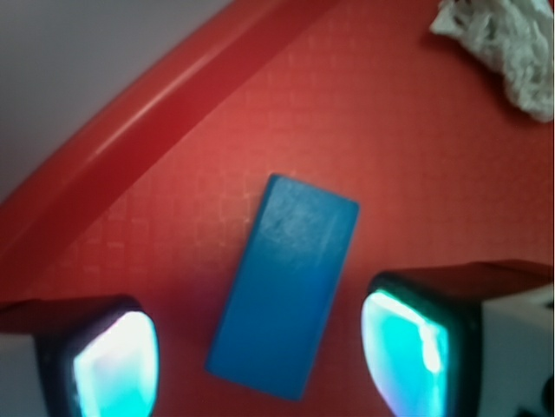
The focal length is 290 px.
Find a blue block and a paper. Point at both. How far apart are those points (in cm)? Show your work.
Blue block: at (264, 347), depth ≈ 8.3 cm
Paper: at (507, 34), depth ≈ 9.5 cm
Gap in the image plane ≈ 14.2 cm
Depth gap = 9.5 - 8.3 = 1.2 cm
Distance = √(gap in the image plane² + depth gap²) = √(14.2² + 1.2²) = 14.3 cm
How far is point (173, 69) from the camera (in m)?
0.088
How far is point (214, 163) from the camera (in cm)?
10.0
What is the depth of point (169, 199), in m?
0.098
